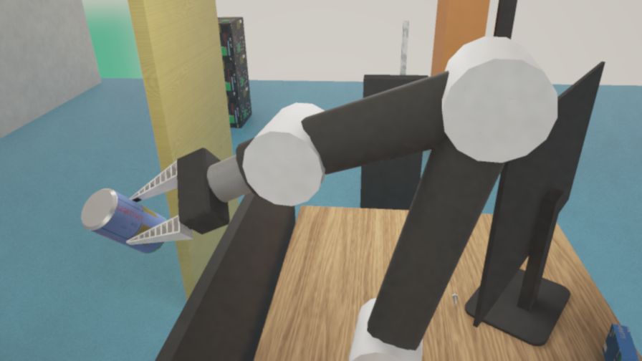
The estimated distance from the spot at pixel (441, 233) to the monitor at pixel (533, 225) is 42.9cm.
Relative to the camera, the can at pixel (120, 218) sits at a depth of 66.2cm.
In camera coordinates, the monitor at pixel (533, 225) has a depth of 88.3cm.
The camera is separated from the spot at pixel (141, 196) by 72.3cm.
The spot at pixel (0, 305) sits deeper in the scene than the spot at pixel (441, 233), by 145.2cm.
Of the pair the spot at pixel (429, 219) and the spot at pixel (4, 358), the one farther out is the spot at pixel (4, 358).
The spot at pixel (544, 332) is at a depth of 92.3cm.
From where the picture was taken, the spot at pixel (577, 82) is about 83.8cm away.
